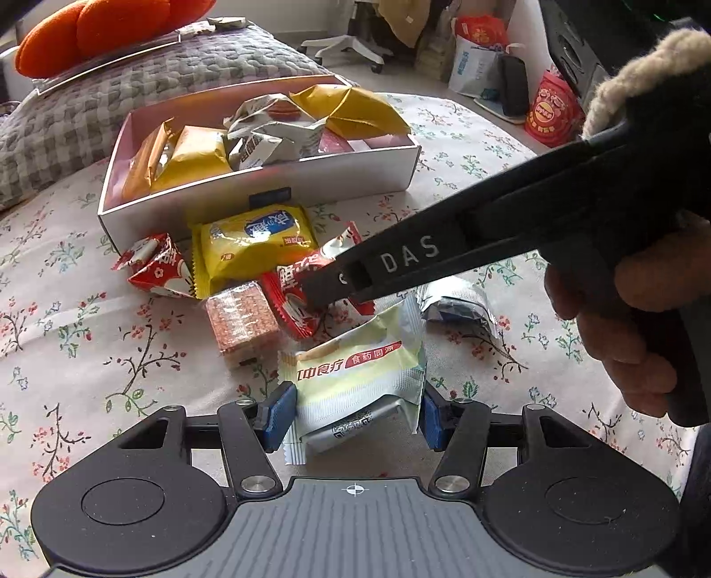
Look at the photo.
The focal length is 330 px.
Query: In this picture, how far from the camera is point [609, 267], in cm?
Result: about 8cm
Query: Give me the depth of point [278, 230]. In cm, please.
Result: about 21cm
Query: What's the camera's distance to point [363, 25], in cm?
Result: about 139cm
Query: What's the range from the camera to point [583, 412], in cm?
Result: about 18cm
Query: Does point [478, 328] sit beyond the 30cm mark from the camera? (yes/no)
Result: no
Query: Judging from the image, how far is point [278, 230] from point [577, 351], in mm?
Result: about 235mm
